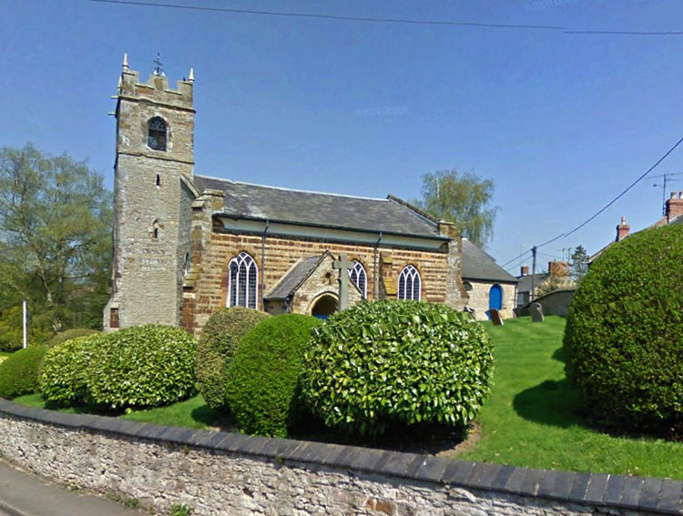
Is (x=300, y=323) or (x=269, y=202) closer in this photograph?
(x=300, y=323)

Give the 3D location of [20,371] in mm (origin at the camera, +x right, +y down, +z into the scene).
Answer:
(-10376, 3680, 17828)

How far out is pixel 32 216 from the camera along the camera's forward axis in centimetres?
4031

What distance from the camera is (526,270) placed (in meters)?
68.0

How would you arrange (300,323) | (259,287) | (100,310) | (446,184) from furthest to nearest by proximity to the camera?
(446,184) → (100,310) → (259,287) → (300,323)

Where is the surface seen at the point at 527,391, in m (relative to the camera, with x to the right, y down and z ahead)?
(3.48, 2.50, 10.32)

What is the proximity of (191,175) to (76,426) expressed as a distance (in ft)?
62.5

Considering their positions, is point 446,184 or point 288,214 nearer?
point 288,214

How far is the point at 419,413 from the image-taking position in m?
8.05

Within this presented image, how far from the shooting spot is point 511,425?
348 inches

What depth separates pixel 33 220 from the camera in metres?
40.6

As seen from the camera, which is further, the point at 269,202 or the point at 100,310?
the point at 100,310

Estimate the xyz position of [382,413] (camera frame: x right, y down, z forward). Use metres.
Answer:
(0.61, 2.31, 8.16)

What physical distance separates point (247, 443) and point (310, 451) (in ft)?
3.97

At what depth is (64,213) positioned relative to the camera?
40469mm

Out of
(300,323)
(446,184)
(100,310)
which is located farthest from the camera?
(446,184)

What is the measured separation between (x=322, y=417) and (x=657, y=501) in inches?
185

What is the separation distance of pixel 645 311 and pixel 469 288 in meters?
34.5

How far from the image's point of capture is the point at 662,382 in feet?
23.0

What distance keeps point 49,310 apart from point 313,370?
38.2 m

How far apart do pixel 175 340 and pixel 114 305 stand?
14.2 metres

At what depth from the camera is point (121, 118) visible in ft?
88.4

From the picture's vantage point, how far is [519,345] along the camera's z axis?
1413cm
